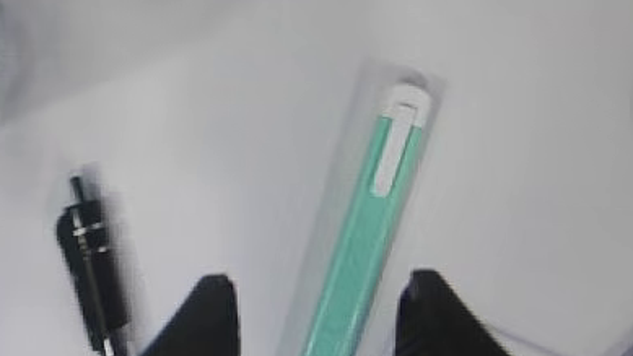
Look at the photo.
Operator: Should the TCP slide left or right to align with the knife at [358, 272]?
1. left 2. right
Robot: 2
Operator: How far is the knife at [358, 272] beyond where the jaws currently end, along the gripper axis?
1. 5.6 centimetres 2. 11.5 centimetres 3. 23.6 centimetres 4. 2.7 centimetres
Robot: 2
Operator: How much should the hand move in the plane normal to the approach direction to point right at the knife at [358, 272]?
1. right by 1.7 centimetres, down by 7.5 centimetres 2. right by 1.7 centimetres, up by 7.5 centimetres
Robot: 1
